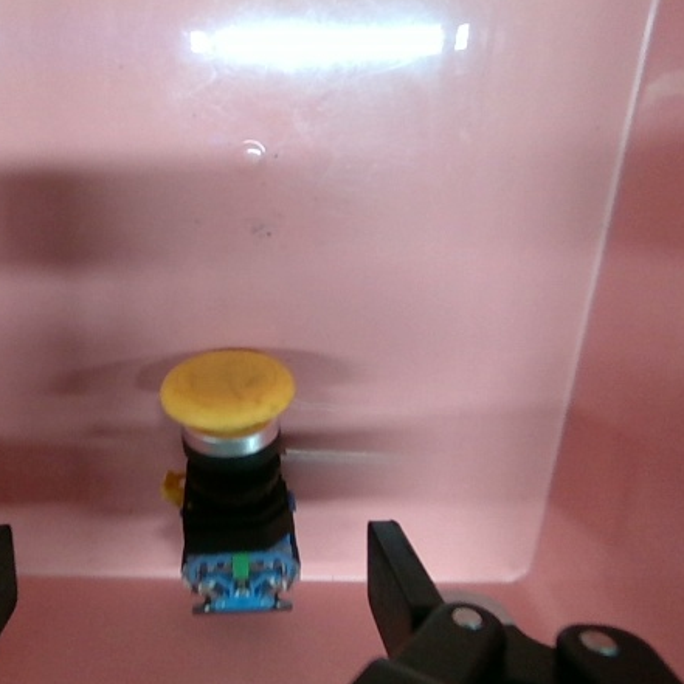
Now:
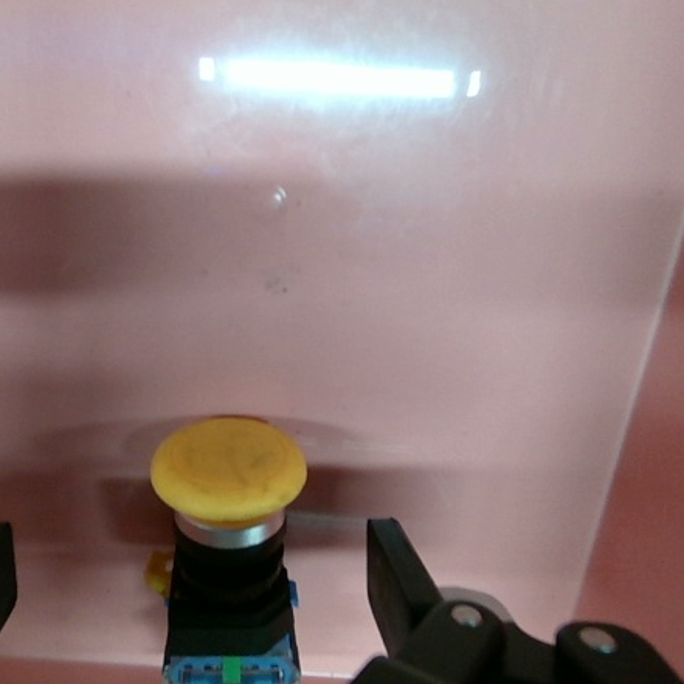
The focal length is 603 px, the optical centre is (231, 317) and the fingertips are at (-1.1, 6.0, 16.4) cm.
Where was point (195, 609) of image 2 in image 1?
[206, 513]
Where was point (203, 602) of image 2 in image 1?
[212, 507]
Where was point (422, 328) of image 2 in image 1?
[392, 264]
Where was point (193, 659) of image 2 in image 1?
[206, 557]
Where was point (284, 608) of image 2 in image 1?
[283, 511]
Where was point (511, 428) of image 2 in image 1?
[475, 361]
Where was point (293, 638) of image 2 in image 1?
[293, 538]
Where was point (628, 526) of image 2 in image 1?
[582, 456]
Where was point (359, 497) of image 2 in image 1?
[345, 432]
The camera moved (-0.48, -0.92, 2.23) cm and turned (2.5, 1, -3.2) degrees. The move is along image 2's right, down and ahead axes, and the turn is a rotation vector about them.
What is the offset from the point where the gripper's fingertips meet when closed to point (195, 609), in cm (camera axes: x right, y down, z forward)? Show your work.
In image 1: (206, 513)
Lens distortion: small
Without the rotation = (206, 513) rotated by (-2.5, -1, 3.2) degrees = (183, 541)
Disparity in y = 541 - 609 = -68 px
Pixels from centre = 541 - 317 = 224 px
Depth = (focal length × move down - pixels from centre × move ahead) / disparity = (603 × (-0.92) - 224 × 2.23) / (-68) = (-554.76 - 499.52) / (-68) = -1054.28 / (-68) = 15.5 cm
Right of the camera = (x - centre x) × depth / focal length = (195 - 231) × 15.5 / 603 = -0.9 cm
Down from the camera = (y - centre y) × depth / focal length = (609 - 317) × 15.5 / 603 = 7.5 cm
Offset = (right, down, depth) - fingertips = (-0.9, 7.5, 15.5) - (-1.1, 6.0, 16.4) = (0.2, 1.5, -0.9) cm
Between the fingers? maybe
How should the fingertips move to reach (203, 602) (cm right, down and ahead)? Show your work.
In image 1: (212, 507)
Lens distortion: small
Without the rotation = (212, 507) rotated by (-2.5, -1, 3.2) degrees = (190, 535)
Disparity in y = 535 - 602 = -67 px
Pixels from centre = 535 - 317 = 218 px
Depth = (focal length × move down - pixels from centre × move ahead) / disparity = (603 × (-0.92) - 218 × 2.23) / (-67) = (-554.76 - 486.14) / (-67) = -1040.9 / (-67) = 15.5 cm
Right of the camera = (x - centre x) × depth / focal length = (203 - 231) × 15.5 / 603 = -0.7 cm
Down from the camera = (y - centre y) × depth / focal length = (602 - 317) × 15.5 / 603 = 7.3 cm
Offset = (right, down, depth) - fingertips = (-0.7, 7.3, 15.5) - (-1.1, 6.0, 16.4) = (0.4, 1.3, -0.9) cm
Between the fingers? maybe
